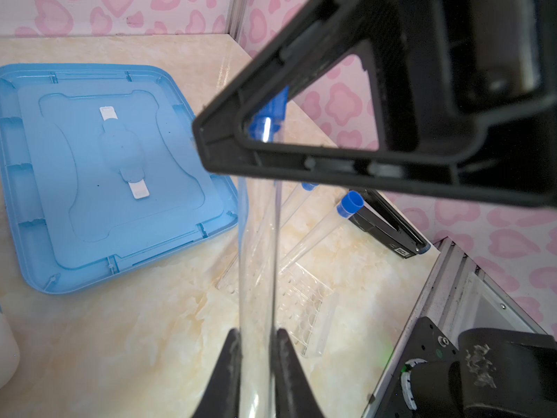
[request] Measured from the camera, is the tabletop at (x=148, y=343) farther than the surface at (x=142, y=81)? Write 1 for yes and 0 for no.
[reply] 0
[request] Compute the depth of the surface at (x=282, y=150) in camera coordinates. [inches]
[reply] 2.5 in
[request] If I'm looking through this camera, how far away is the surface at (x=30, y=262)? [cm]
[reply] 20.5 cm
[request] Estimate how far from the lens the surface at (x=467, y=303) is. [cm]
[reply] 44.0 cm
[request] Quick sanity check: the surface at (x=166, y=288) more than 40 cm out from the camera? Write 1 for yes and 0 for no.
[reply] 0
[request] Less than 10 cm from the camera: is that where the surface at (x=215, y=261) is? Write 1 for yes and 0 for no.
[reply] 0
